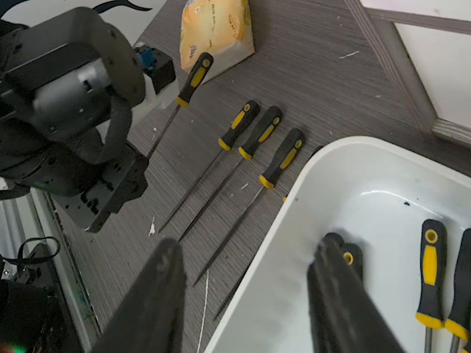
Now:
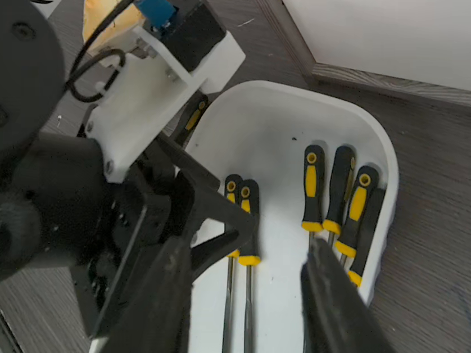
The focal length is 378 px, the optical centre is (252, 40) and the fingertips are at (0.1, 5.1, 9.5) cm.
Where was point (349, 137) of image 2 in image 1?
out of view
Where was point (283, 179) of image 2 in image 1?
[392, 252]
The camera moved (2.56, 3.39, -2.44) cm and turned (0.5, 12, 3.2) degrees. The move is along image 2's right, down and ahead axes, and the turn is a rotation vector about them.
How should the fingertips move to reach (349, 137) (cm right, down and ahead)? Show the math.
Same point in image 1: out of view, so can't triangulate
Estimated depth ≈ 29.9 cm
Right of the camera ≈ 7.7 cm
Down from the camera ≈ 7.2 cm
From the fingertips = (right, down, depth) - fingertips = (7.7, 7.2, 29.9) - (0.1, 5.1, 9.5) = (7.6, 2.1, 20.4) cm
Between the fingers? no
